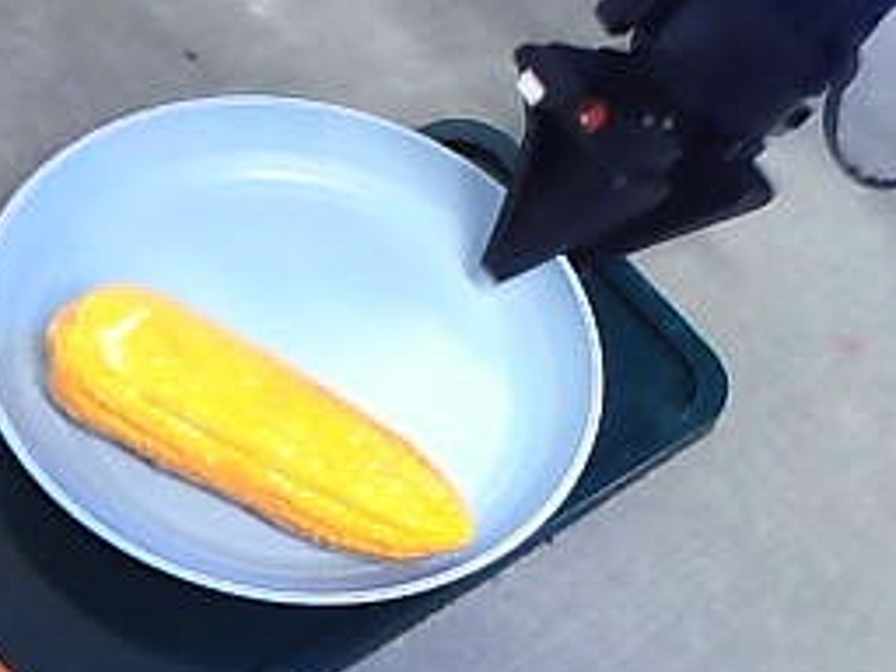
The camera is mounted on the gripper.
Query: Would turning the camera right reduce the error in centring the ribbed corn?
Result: no
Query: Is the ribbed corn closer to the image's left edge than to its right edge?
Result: yes
